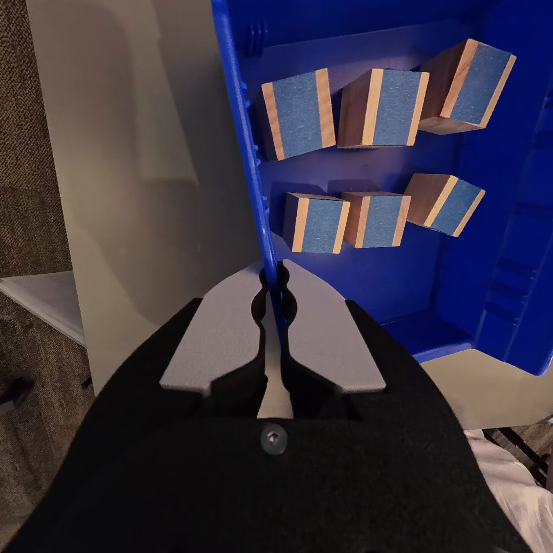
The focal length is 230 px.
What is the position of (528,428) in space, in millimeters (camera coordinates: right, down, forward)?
(2260, 1366, 2082)

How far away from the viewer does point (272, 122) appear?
0.136 meters

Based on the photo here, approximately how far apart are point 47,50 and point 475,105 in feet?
0.861

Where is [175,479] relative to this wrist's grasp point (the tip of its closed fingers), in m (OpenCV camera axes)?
(-0.018, 0.046, -0.101)

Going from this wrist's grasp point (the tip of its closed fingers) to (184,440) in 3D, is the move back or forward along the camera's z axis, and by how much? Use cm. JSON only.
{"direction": "back", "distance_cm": 9.6}

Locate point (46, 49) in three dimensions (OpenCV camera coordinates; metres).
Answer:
(-0.132, -0.130, 0.133)

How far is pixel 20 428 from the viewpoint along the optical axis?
3.726 ft

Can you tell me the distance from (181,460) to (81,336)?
1.364 ft

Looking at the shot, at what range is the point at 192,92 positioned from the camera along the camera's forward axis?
0.506 feet

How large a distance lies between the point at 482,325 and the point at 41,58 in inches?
15.36

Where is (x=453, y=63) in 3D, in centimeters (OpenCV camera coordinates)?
(11.0, -13.2, 14.4)

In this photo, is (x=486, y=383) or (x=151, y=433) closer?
(x=151, y=433)

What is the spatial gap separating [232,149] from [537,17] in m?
0.205

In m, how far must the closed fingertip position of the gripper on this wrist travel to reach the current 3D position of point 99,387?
0.237

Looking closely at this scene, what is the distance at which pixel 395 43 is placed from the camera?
16.0 centimetres

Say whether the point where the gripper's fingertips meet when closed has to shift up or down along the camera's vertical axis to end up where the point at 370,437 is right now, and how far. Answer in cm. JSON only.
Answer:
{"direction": "down", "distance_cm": 4.3}

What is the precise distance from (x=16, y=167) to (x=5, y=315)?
0.569 meters

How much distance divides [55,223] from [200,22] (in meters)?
0.978

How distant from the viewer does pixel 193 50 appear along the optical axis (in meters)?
0.146

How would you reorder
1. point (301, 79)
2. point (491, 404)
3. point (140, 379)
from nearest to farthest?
point (140, 379)
point (301, 79)
point (491, 404)

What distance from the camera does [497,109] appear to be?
6.74 inches

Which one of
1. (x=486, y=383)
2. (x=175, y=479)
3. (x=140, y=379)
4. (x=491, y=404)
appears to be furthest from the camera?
(x=491, y=404)

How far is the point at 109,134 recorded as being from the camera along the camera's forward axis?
15.5 centimetres

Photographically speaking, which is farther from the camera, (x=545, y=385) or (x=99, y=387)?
(x=545, y=385)

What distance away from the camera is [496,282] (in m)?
0.206

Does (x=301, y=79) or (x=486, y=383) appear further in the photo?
(x=486, y=383)

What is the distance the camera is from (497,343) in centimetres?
21.8
